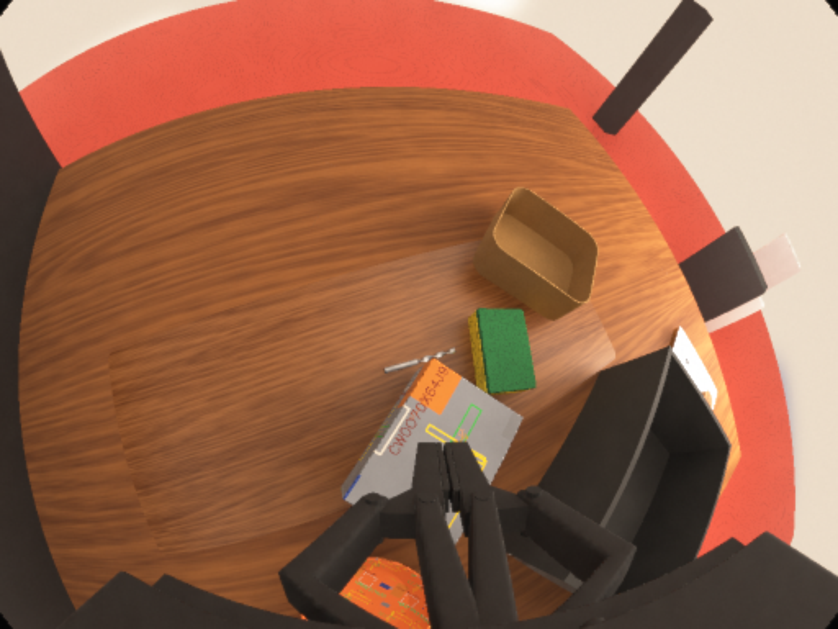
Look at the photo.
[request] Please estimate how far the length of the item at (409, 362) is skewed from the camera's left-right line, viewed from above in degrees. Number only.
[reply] 19
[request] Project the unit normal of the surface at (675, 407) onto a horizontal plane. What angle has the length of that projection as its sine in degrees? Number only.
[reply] 90
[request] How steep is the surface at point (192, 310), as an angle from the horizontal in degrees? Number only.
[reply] 0
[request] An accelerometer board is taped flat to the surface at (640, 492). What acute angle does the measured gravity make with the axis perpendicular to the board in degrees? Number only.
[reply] 0
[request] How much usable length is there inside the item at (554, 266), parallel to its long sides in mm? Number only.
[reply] 150
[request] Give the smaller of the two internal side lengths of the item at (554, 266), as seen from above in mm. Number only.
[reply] 131
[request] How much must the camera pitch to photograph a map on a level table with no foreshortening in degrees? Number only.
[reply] 26
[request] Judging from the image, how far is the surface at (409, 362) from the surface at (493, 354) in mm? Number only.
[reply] 91
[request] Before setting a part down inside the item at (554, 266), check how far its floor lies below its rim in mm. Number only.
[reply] 61
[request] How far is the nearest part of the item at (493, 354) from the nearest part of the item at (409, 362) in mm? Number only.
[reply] 22
